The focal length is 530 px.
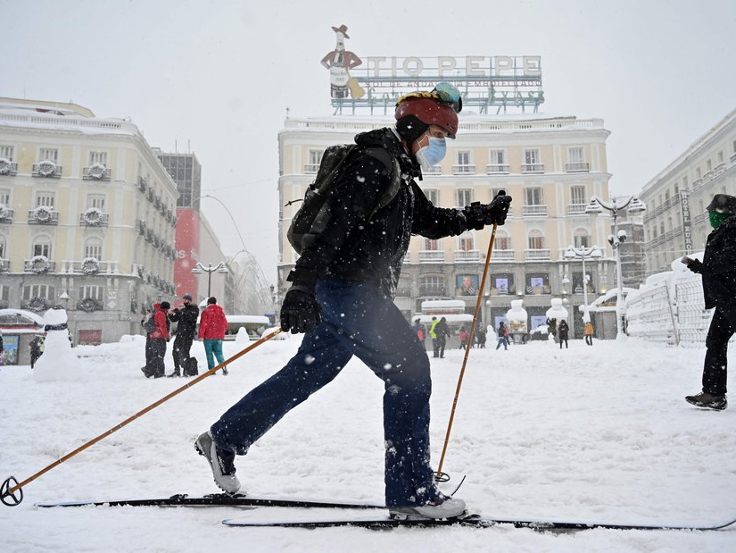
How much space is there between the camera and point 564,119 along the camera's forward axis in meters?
40.1

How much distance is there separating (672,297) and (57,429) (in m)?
14.1

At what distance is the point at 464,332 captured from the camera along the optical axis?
2692cm

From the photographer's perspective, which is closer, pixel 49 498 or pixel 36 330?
pixel 49 498

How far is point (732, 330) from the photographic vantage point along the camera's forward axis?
13.6 feet

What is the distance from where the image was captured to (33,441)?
11.2ft

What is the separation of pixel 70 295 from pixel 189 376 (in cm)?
3235

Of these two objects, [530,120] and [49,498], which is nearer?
[49,498]

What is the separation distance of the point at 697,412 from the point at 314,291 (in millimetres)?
3674

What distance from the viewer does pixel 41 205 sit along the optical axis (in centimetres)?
3723

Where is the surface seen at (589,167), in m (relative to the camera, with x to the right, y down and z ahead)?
(16.21, -7.98, 38.90)

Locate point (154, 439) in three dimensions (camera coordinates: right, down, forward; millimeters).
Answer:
(-1414, 1076, 3495)

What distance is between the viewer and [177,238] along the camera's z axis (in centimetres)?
6497

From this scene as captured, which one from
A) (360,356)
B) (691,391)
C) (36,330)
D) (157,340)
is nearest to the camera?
(360,356)

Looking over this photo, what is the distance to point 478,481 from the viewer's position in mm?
2399

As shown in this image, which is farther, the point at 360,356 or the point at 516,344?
the point at 516,344

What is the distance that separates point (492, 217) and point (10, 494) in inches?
92.9

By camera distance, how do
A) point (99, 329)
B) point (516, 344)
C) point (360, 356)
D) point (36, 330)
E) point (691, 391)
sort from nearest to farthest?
point (360, 356) → point (691, 391) → point (36, 330) → point (516, 344) → point (99, 329)

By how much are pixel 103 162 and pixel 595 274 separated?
120 ft

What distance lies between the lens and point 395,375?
189 centimetres

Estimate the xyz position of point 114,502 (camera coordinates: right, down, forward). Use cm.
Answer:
(-99, 89, 207)

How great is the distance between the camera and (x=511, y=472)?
8.31 feet

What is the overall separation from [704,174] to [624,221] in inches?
788
